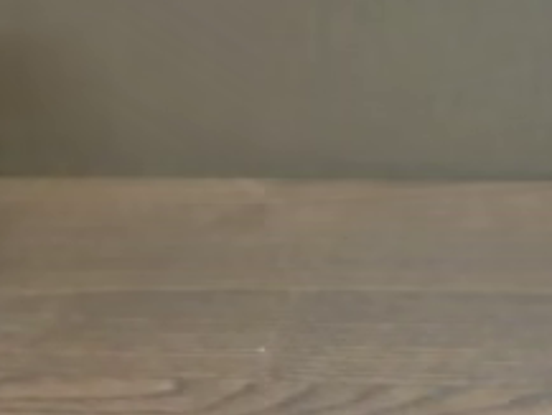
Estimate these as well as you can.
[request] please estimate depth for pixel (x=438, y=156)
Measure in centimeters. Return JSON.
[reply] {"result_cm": 62.6}
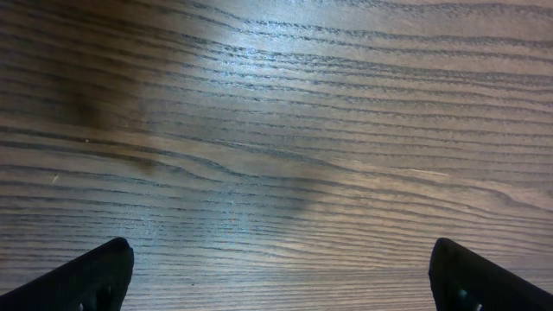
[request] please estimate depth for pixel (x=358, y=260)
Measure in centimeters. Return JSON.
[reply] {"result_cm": 17.9}
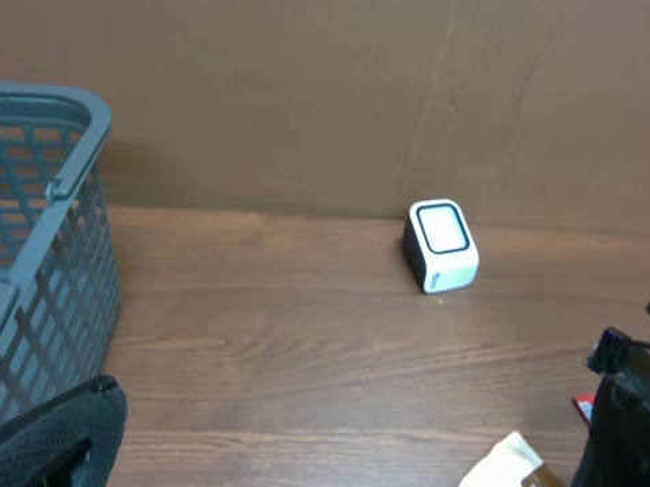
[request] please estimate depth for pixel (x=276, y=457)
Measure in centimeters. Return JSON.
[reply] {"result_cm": 48.8}
